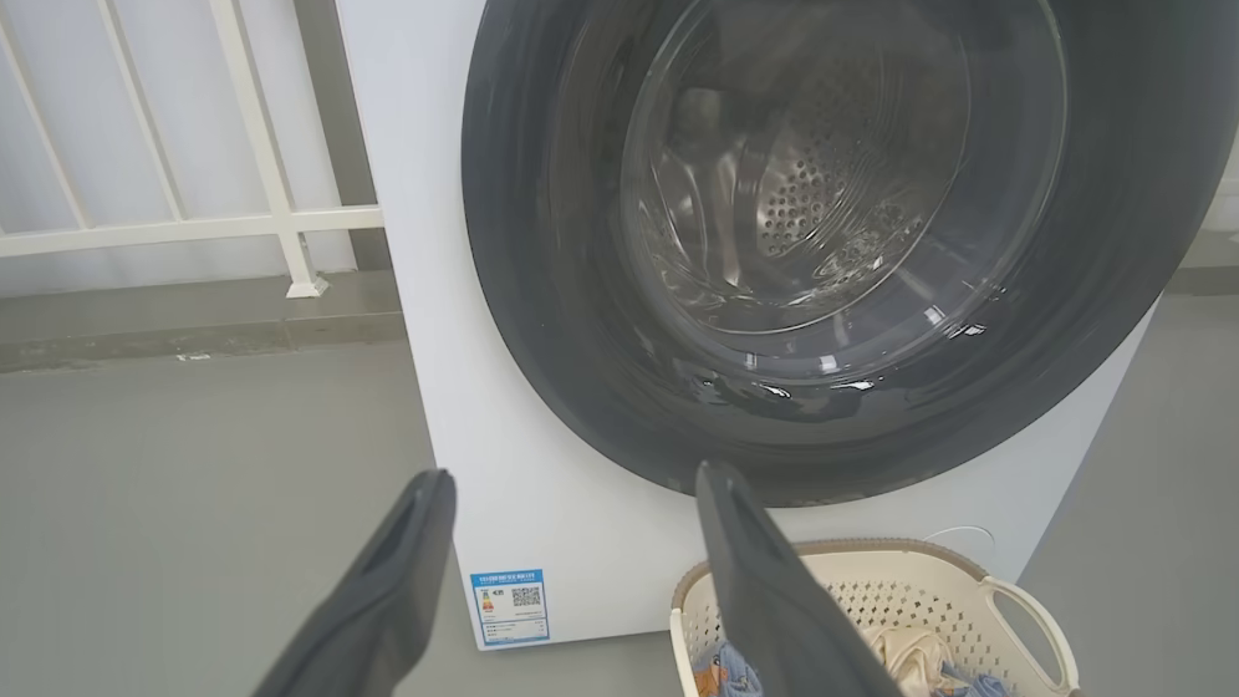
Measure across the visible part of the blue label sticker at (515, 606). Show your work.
Physical span ≈ 6.0 cm
Endpoints: (478, 610), (545, 604)
Span in pixels = √((545 - 478)² + (610 - 604)²) = 67 px
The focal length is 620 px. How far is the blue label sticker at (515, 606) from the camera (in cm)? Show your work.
Depth = focal length × physical span / span in pixels = 620 × 6.0 / 67 = 55.5 cm
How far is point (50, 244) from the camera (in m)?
1.000
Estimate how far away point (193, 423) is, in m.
0.929
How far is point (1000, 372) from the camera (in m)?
0.437
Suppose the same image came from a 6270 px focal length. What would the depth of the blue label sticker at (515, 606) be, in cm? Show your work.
Depth = focal length × physical span / span in pixels = 6270 × 6.0 / 67 = 561.5 cm
